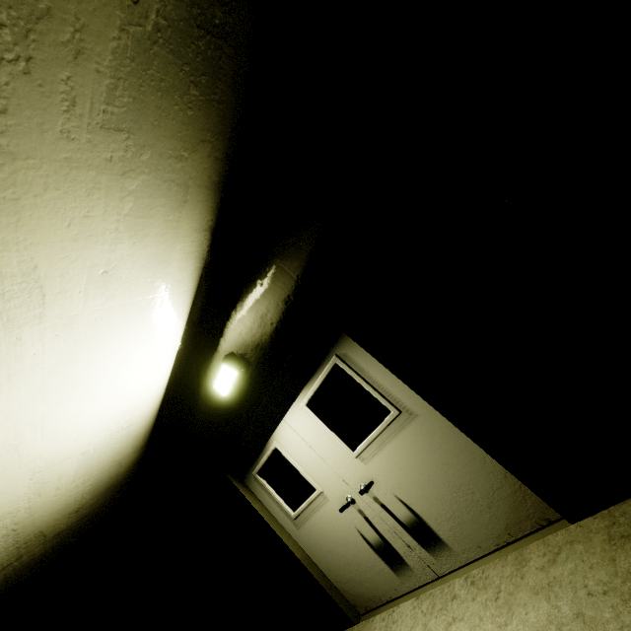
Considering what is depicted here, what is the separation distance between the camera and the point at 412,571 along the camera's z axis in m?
3.23

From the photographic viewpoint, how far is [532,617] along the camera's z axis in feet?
6.44

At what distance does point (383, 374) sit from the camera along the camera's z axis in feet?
9.23

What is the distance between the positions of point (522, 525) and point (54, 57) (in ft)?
13.4

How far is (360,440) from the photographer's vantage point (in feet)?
10.4

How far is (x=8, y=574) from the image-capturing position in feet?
12.9

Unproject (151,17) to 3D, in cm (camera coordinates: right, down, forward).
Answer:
(-78, -141, 150)

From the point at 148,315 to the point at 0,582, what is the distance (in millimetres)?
4234

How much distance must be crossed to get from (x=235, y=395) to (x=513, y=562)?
3002 millimetres

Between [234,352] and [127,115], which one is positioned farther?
[234,352]

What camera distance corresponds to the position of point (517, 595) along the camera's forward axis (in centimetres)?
218

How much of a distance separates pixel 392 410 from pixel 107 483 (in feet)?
13.8

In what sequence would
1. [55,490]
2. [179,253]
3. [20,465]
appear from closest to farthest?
[179,253]
[20,465]
[55,490]

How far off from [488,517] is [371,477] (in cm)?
104

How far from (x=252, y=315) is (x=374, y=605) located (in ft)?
12.0

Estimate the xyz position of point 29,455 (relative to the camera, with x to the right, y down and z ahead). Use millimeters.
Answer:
(-2551, 1243, 2811)

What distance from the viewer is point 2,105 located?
4.32 feet

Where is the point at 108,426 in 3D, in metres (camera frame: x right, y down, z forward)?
(-2.29, 1.23, 3.49)

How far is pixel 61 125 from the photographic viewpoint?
59.2 inches

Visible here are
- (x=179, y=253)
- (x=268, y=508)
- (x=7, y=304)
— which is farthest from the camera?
(x=268, y=508)

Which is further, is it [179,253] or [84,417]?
[84,417]

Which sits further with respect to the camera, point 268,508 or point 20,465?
point 268,508

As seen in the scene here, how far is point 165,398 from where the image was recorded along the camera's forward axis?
4070mm
